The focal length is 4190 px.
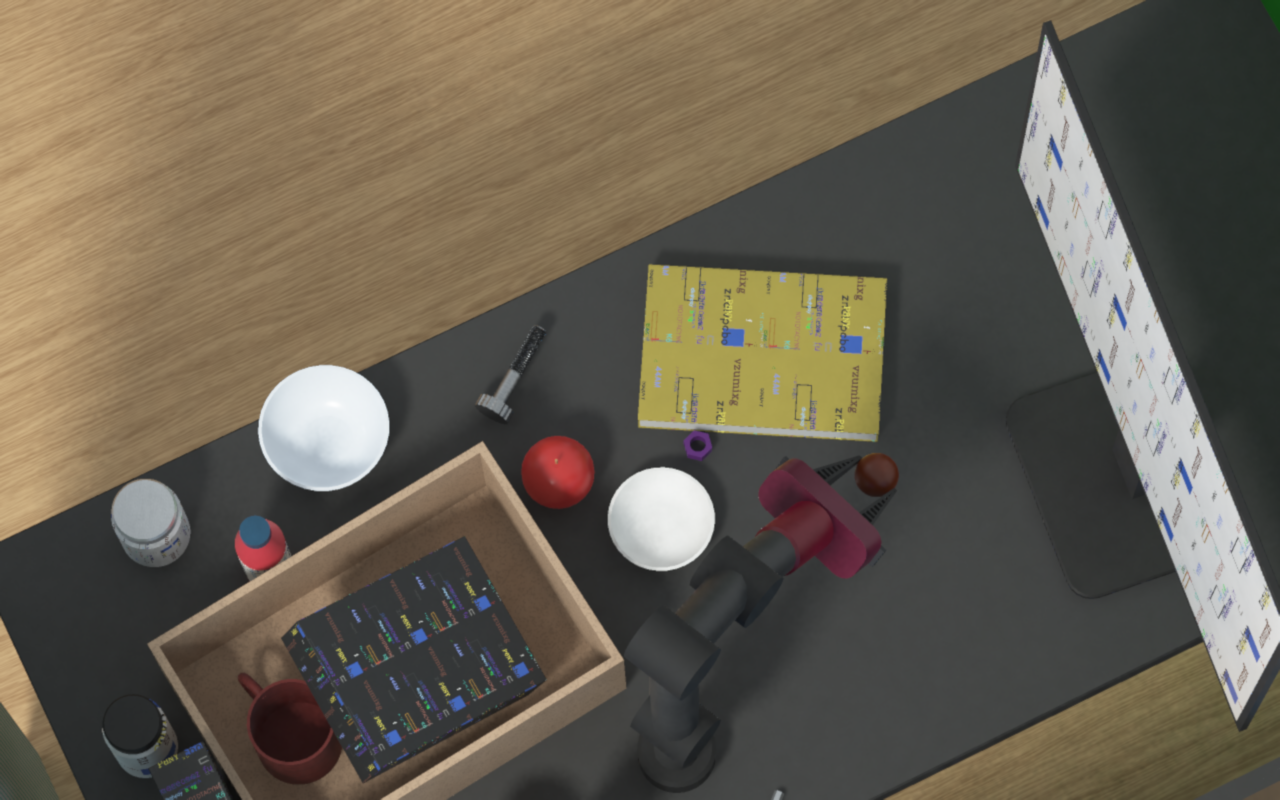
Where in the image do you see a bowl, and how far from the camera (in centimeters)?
(323, 428), 422.9 centimeters

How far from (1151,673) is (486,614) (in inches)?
47.92

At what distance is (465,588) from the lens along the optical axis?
4.068 meters

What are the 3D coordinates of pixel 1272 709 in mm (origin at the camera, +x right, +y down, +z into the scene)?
(753, 369, 4995)

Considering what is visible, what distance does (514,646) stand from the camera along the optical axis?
13.340 feet

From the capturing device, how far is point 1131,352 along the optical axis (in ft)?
12.790

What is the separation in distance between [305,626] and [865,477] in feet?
1.820

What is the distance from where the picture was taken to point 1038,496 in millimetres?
4189

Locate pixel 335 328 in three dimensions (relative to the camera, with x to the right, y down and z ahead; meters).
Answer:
(-0.374, -0.088, 5.156)

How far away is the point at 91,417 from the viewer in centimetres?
512.8

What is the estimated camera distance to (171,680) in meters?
4.036

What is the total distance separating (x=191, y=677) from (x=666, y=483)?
510 mm

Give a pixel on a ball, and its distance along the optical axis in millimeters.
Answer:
[876, 474], 4021 millimeters

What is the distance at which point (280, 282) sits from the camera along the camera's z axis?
5.174 meters

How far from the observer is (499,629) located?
13.342 ft

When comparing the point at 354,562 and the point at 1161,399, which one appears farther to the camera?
the point at 354,562

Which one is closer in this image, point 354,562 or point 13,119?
point 354,562

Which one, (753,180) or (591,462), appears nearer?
(591,462)

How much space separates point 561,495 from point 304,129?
3.978 feet
